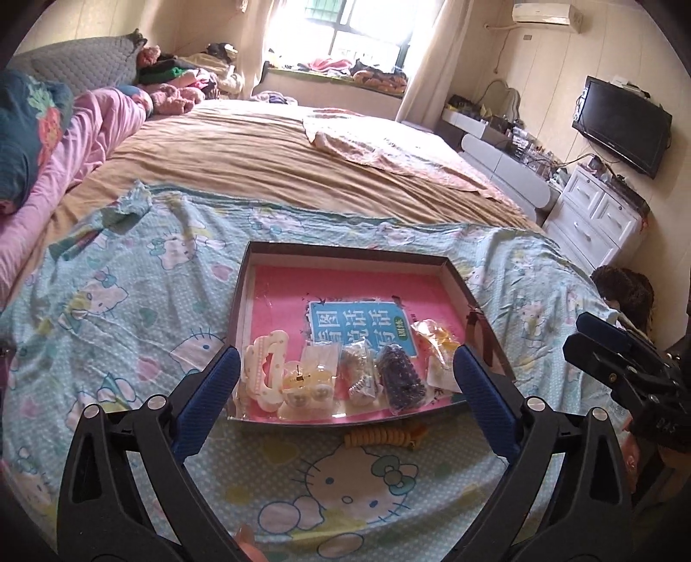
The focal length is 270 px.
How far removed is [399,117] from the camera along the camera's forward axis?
236.3cm

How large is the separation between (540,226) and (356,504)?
5.929ft

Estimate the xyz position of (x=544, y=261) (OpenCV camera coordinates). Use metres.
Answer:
(0.545, -0.040, 0.579)

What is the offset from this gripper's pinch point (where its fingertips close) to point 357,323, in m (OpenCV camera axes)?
(0.015, 0.021, 0.178)

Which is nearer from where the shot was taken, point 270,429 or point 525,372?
point 270,429

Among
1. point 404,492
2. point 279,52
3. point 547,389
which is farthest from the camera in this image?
point 279,52

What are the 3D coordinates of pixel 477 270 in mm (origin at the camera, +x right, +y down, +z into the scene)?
(240, -10, 441)

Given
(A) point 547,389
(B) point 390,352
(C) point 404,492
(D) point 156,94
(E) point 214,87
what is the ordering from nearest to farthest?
(C) point 404,492
(B) point 390,352
(A) point 547,389
(D) point 156,94
(E) point 214,87

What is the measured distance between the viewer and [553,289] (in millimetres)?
475

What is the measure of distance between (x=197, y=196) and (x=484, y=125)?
89.09 inches

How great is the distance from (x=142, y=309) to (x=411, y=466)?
33.8 cm

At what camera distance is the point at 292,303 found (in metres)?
0.312

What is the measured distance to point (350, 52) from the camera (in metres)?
2.402

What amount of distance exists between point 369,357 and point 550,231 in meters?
1.656

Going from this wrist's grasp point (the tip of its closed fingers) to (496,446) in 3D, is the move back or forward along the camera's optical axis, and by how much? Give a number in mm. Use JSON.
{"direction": "back", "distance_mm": 66}

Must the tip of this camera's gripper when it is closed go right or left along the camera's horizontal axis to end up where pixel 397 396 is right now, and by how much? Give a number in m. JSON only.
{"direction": "right", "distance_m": 0.049}

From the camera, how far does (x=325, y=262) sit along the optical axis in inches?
14.39

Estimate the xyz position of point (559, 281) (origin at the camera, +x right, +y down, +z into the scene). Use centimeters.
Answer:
(54.6, 1.3, 51.7)

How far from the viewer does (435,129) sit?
2467 millimetres

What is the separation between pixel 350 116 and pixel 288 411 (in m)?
1.592

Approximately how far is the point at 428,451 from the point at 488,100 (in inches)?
124.42

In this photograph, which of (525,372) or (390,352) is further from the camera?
(525,372)

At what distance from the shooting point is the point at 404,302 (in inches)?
14.02

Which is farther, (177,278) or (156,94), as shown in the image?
(156,94)

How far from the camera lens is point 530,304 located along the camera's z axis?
41.4cm

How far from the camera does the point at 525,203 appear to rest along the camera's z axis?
4.717 ft

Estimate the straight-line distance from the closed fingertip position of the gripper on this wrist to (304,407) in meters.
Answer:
0.107
